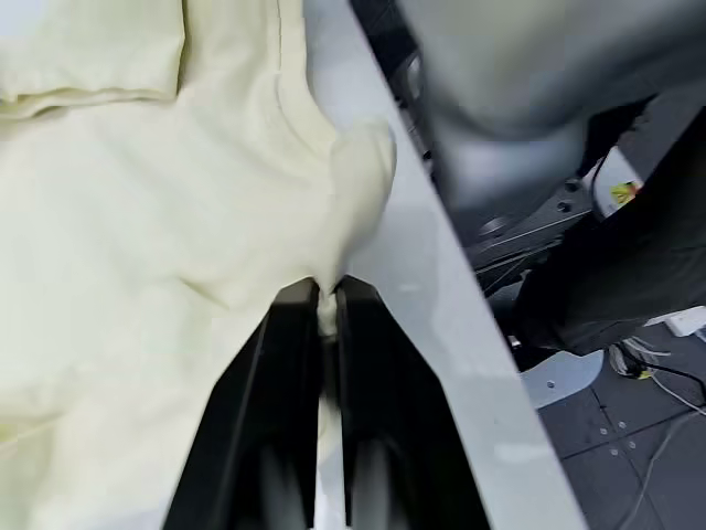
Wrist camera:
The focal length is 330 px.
> Of pixel 311,331 and pixel 458,126, which lies nearer to the camera?
It looks like pixel 311,331 is nearer.
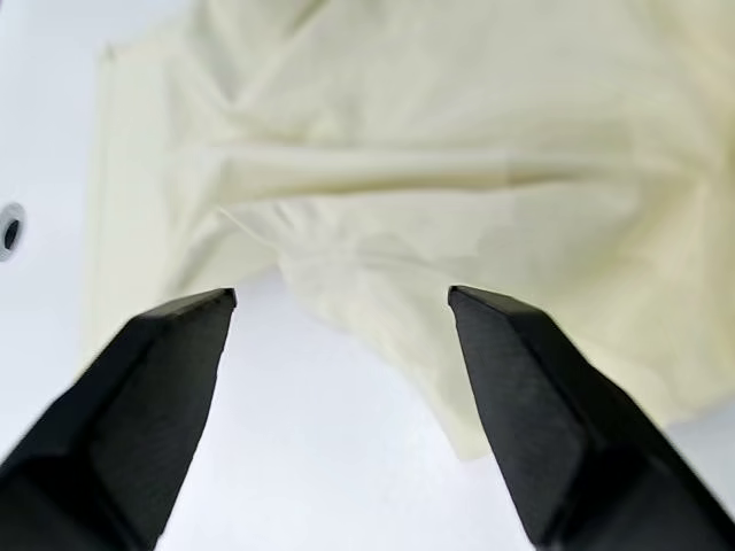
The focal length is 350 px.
> Of pixel 76,302 and pixel 419,394, which lies nearer to the camera?
It looks like pixel 419,394 is nearer.
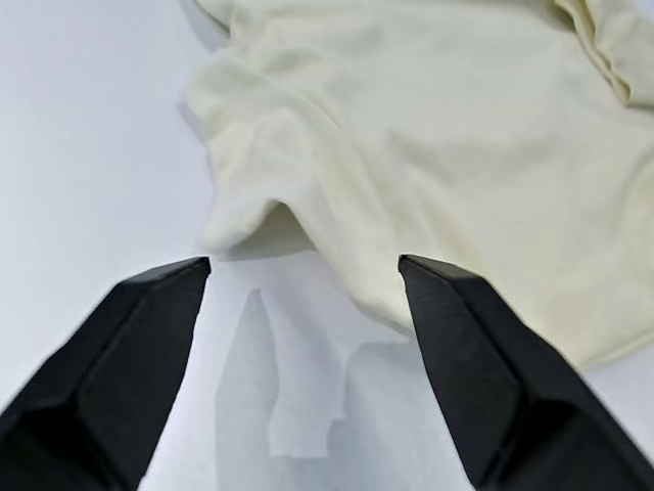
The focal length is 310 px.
> Of pixel 236,142 and pixel 313,378, which lies nearer to the camera?
It looks like pixel 313,378 is nearer.
